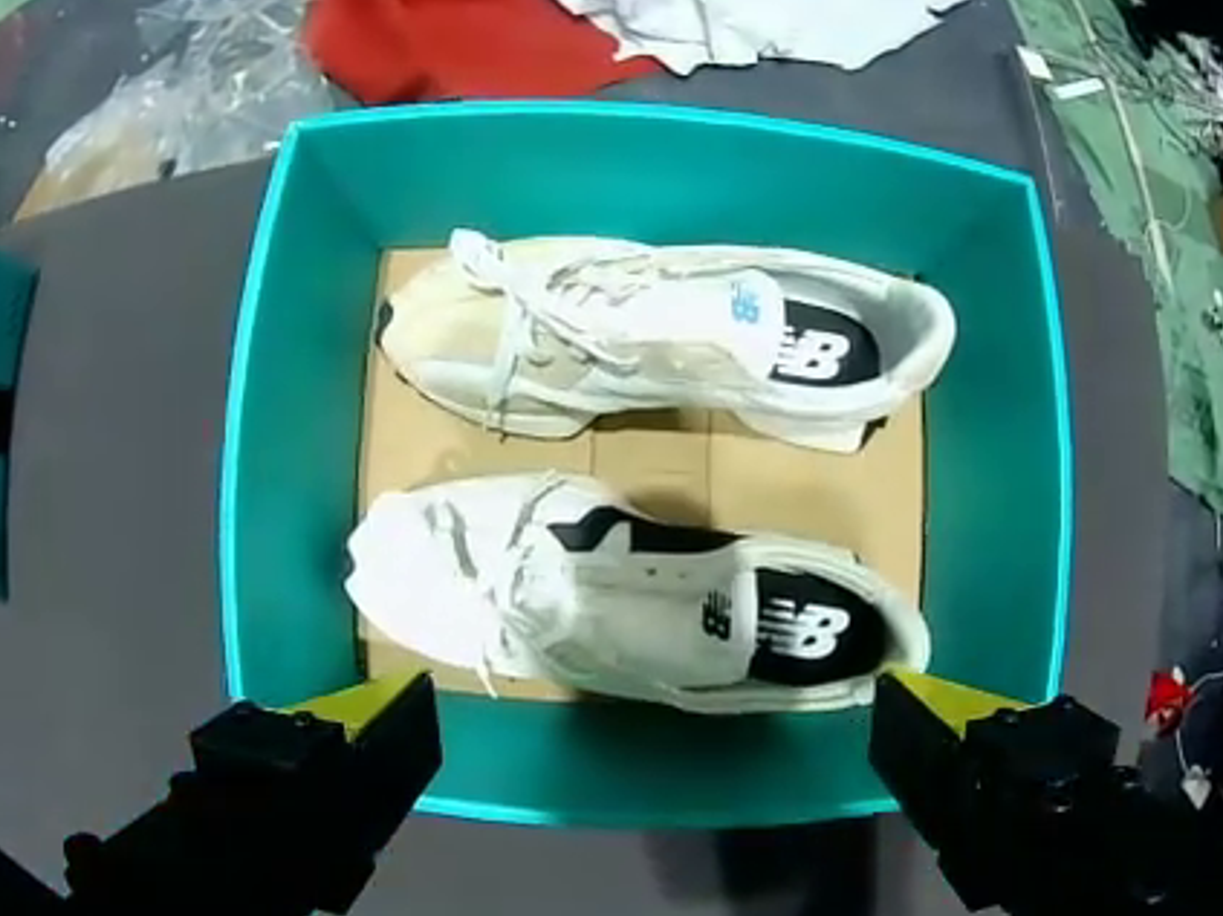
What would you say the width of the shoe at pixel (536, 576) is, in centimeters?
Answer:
Probably around 8.1 cm.
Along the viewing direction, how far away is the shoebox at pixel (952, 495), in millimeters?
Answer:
Roughly 333 mm from the viewpoint.
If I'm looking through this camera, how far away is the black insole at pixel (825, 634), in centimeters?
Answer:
About 25.7 cm from the camera.
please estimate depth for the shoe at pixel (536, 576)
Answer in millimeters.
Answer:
Its depth is about 264 mm.
